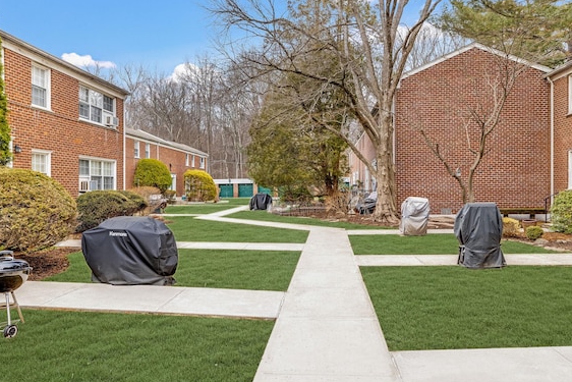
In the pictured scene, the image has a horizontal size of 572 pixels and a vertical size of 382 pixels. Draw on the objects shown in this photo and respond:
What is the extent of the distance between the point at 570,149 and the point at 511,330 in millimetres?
14153

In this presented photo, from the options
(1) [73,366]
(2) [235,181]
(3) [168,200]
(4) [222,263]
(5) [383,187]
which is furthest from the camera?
(2) [235,181]

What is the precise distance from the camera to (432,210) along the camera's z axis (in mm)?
16975

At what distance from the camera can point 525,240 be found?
1053 cm

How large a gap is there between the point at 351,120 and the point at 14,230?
15654 millimetres

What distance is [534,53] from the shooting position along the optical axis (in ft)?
49.1

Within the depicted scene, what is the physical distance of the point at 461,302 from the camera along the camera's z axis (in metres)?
5.07

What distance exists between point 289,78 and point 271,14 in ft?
9.82

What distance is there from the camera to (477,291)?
218 inches

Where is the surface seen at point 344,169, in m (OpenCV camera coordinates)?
(2.73, -1.00, 19.11)

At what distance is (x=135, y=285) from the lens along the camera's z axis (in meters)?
6.00

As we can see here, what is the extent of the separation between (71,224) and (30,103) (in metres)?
7.24

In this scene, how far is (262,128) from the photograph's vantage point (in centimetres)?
1882

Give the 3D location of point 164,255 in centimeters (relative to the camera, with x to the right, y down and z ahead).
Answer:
(-180, 95, 606)

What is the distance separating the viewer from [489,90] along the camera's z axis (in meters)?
16.6

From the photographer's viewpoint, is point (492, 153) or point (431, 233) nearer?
point (431, 233)

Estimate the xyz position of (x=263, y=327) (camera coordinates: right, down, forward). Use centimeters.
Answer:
(-24, 141, 423)

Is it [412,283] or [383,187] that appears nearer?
[412,283]

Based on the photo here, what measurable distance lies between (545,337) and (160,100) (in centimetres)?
5095

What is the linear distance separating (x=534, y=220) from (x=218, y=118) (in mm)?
41560

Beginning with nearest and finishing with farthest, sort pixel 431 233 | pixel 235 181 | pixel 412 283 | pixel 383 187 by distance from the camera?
pixel 412 283 < pixel 431 233 < pixel 383 187 < pixel 235 181

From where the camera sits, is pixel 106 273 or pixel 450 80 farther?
pixel 450 80

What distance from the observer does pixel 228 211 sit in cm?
2310
